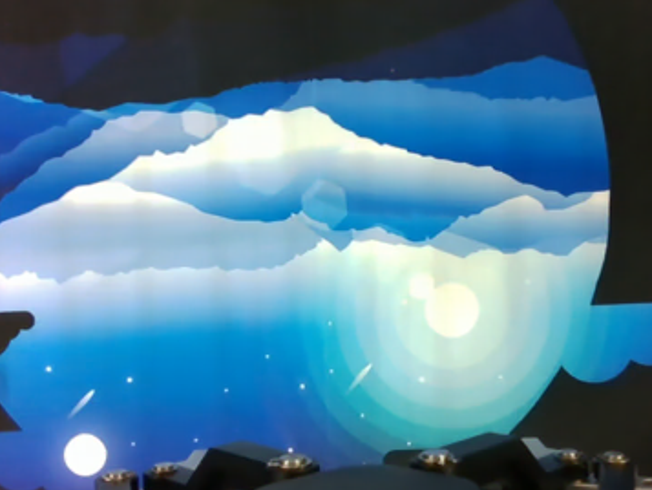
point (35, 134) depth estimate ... 45.1 cm.
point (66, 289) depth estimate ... 45.3 cm.
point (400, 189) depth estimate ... 44.4 cm.
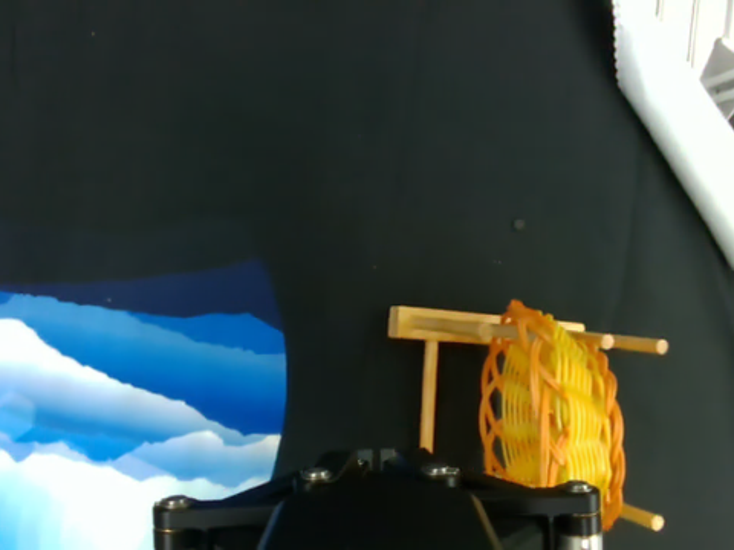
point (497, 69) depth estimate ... 51.9 cm.
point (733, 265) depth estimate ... 59.4 cm.
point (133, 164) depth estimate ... 41.7 cm.
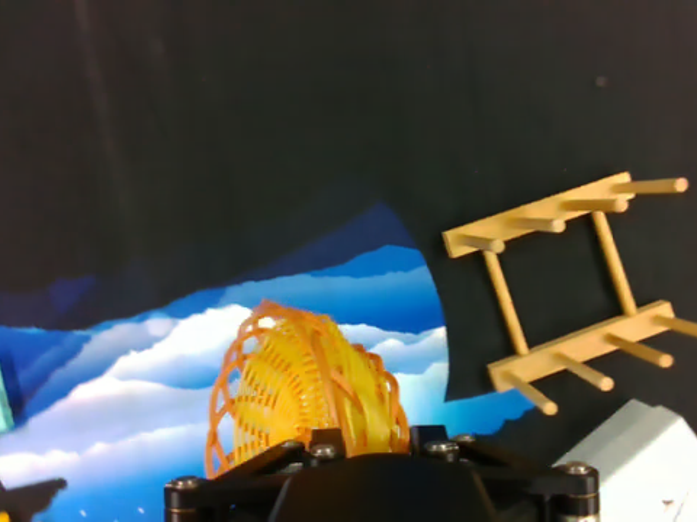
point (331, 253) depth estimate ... 52.1 cm.
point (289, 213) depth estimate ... 51.7 cm.
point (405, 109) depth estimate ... 51.8 cm.
